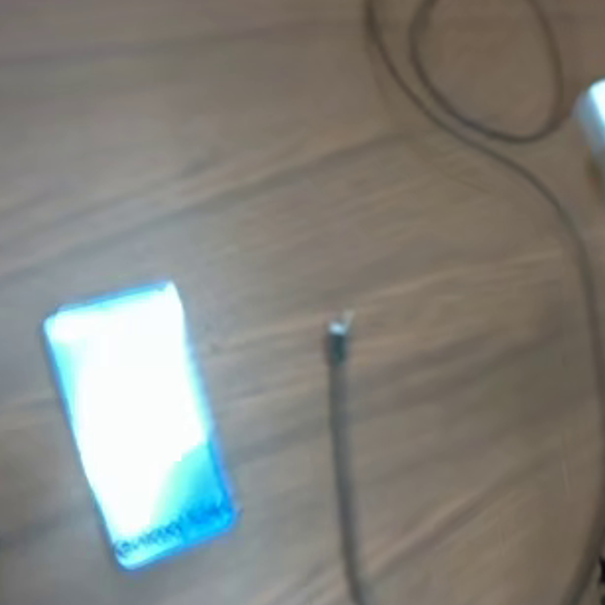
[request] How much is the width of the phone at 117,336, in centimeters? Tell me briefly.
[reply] Measured across, the phone at 117,336 comes to 8.2 centimeters.
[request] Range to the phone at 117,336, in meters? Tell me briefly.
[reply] The estimated depth of the phone at 117,336 from the camera is 0.391 meters.
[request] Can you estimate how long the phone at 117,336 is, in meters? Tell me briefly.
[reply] At full length, the phone at 117,336 measures close to 0.160 meters.
